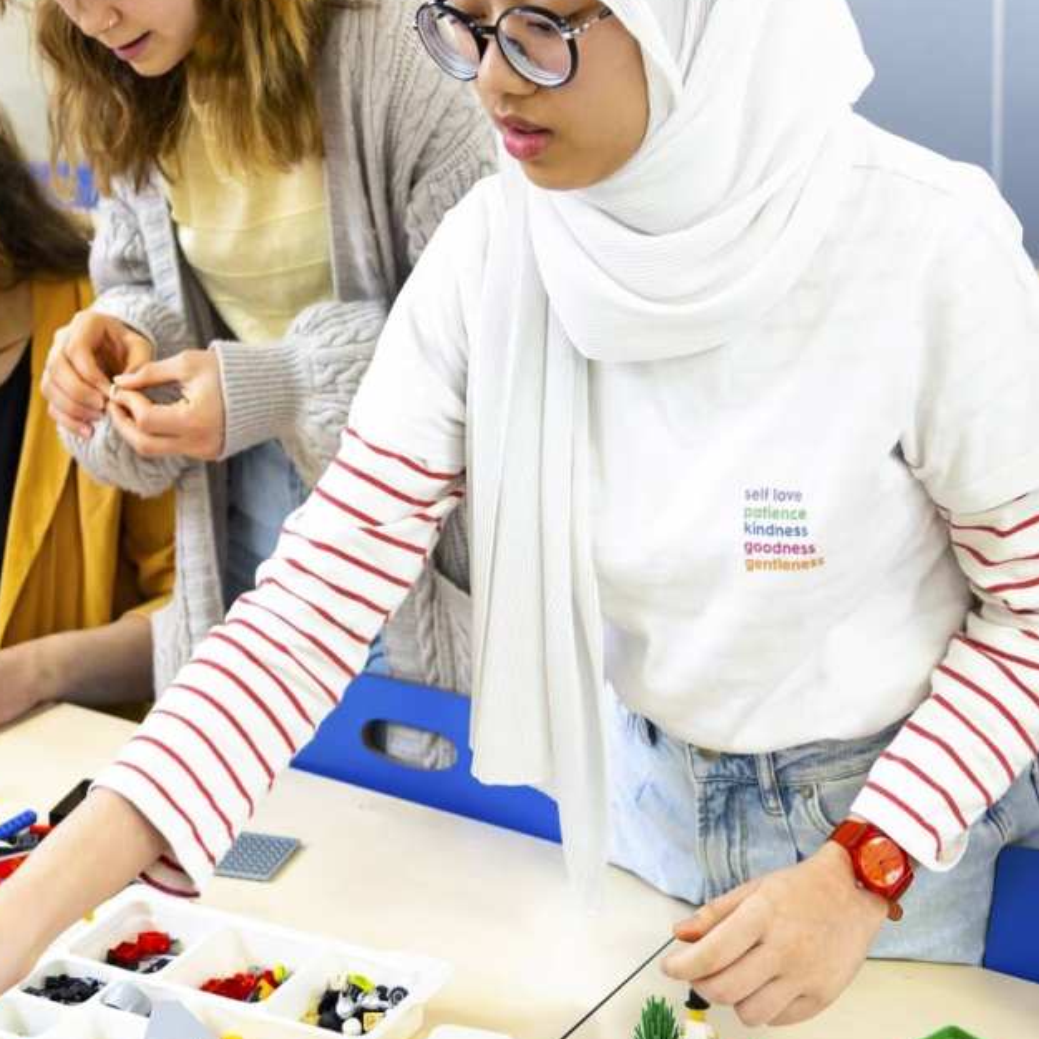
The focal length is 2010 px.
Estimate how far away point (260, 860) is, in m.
1.613
